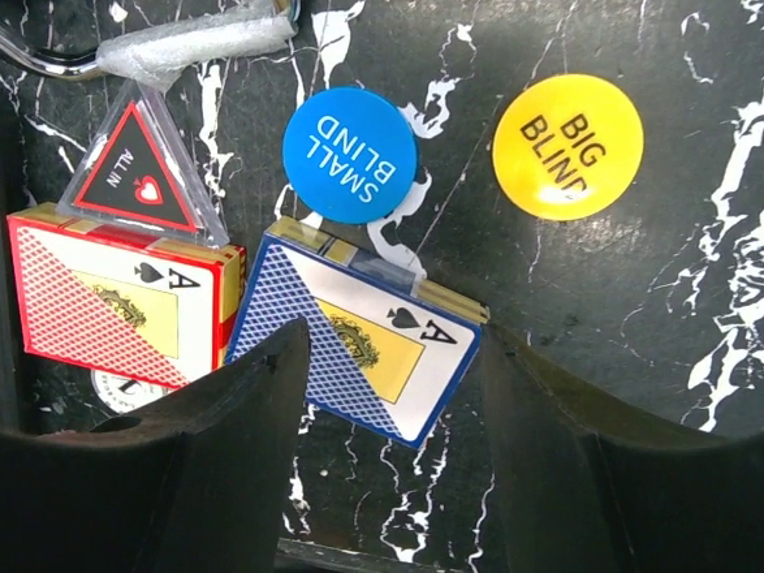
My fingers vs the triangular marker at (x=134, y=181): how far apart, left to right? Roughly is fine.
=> 10 cm left
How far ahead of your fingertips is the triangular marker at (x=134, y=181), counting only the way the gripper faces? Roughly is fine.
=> Approximately 7 cm
